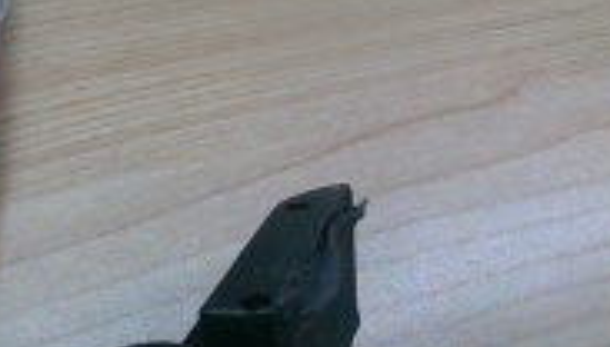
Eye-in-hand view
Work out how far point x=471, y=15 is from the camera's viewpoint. 17.6 centimeters
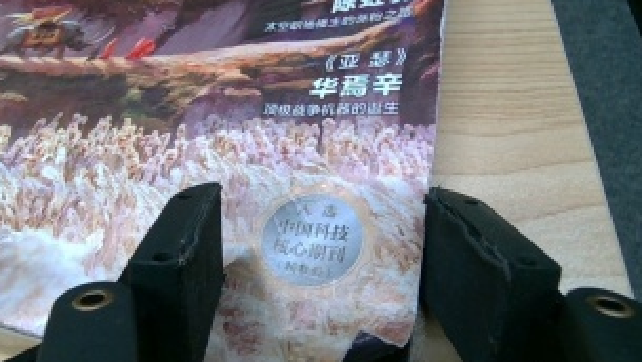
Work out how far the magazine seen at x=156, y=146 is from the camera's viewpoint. 11.9 centimeters
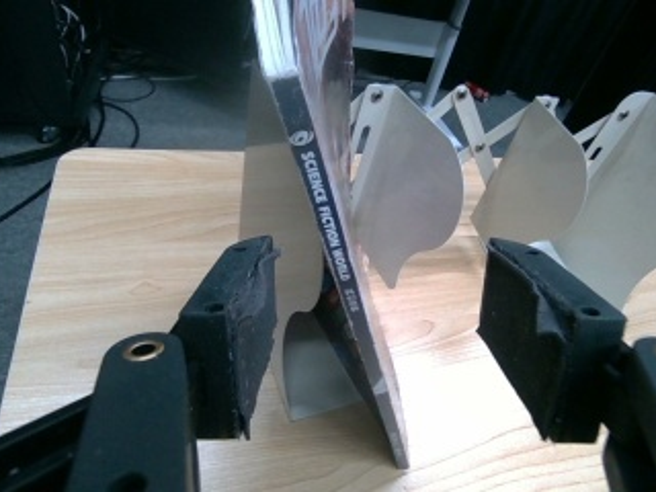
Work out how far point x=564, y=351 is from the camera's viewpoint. 7.0 centimeters
